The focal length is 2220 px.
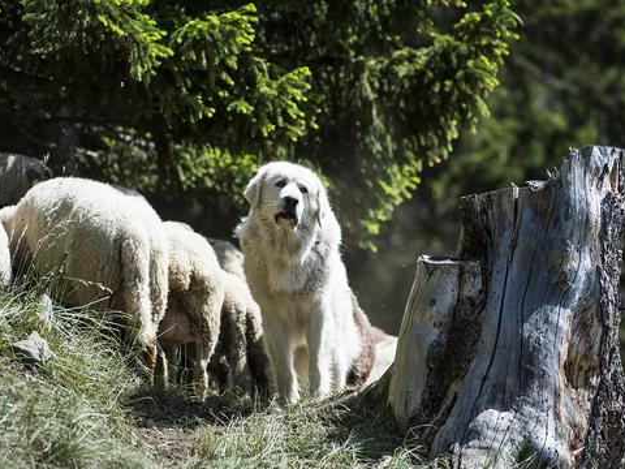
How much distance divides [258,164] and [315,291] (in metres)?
6.58

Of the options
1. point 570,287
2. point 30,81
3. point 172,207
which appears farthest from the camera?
point 172,207

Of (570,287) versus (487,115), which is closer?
(570,287)

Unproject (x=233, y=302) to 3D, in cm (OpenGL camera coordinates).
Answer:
(-71, -62, -2010)

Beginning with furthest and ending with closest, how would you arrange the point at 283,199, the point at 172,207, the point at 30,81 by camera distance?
the point at 172,207, the point at 30,81, the point at 283,199

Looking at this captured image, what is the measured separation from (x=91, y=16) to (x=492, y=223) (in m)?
5.01

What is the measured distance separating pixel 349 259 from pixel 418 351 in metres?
23.6

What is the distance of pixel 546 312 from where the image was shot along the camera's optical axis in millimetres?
13337

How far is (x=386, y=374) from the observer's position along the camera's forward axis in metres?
14.4

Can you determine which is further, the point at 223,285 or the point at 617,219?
the point at 223,285

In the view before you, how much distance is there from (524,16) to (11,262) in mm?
25477

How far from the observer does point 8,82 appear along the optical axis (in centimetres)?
2278

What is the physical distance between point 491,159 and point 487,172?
641 millimetres

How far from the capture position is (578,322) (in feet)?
44.1

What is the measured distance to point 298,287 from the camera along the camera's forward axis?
17.3 m

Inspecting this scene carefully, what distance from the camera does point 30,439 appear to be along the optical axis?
11562mm

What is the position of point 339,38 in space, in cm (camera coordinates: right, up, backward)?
(28, 202, -2288)

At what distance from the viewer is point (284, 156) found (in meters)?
22.9

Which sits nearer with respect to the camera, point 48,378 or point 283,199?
point 48,378

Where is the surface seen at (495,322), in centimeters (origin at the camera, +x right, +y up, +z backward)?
(112, -54, -1353)

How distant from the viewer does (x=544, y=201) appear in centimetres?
1363

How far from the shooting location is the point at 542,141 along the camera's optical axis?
4706 cm

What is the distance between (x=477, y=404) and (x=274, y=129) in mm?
7372
